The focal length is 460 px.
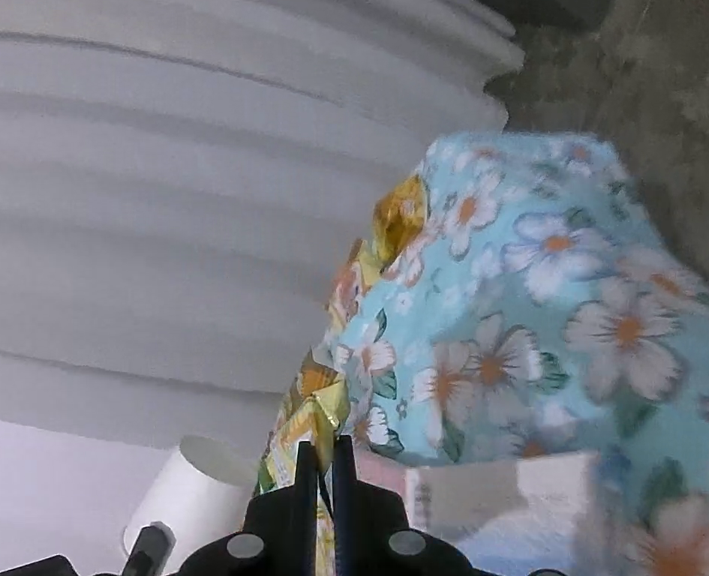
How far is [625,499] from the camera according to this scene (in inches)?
6.97

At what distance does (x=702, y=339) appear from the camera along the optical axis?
0.609 feet

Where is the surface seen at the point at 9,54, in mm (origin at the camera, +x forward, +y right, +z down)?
(727, -746, -560)

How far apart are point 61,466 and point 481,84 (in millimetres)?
1514

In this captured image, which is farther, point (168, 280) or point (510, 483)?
point (168, 280)

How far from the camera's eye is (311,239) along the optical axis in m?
1.18

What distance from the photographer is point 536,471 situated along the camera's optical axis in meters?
0.19

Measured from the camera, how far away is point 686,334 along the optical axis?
19.0 cm

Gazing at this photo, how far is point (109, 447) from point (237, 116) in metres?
0.91

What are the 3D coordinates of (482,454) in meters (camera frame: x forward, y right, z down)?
(0.277, 0.084, 0.105)

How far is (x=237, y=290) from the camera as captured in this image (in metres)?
1.20

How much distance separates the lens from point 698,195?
0.59 meters

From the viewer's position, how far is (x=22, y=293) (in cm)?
98.2

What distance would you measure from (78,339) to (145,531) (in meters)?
1.04

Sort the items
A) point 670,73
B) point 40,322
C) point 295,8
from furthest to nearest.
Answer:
point 40,322 → point 295,8 → point 670,73

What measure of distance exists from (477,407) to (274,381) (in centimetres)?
112.0

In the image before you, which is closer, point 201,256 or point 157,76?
point 157,76

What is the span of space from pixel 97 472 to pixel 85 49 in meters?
1.07

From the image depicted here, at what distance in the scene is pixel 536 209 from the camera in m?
0.29

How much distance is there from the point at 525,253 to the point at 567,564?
191 millimetres

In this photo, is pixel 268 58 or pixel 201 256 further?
pixel 201 256

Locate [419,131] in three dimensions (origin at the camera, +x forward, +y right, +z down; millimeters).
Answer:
(1122, 165, -398)

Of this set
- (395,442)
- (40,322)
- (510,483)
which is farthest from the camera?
(40,322)
